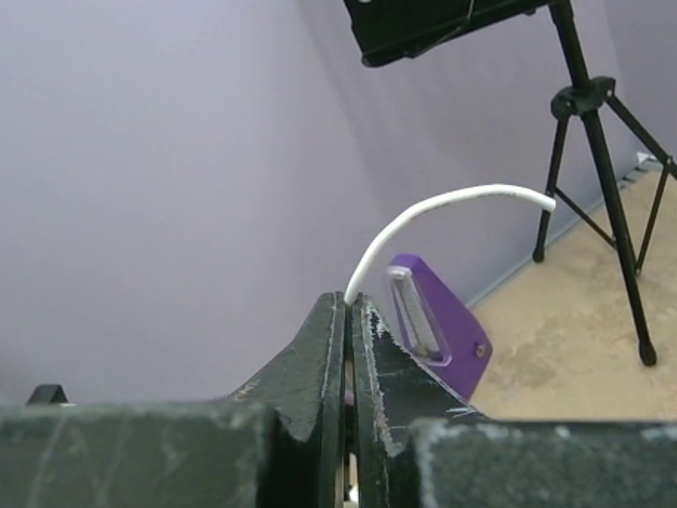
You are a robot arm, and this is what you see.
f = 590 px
Operator: Range to the spot at pixel (569,131)?
Options: 927 mm | 462 mm
Robot: 927 mm
Operator: distance camera the spot at pixel (531,279)
Options: 518 mm | 885 mm
Robot: 885 mm
Operator: How much extra distance from the camera does the spot at pixel (457,25) have compared with the spot at pixel (400,415)?
Options: 499 mm | 332 mm
Robot: 499 mm
Operator: In this image, is the spot at pixel (46,293) over 300 mm away from the camera?
Options: Yes | No
Robot: Yes
Operator: How far from the camera would you say the spot at pixel (30,384) is?
Options: 728 mm | 194 mm | 1409 mm | 376 mm
Robot: 728 mm
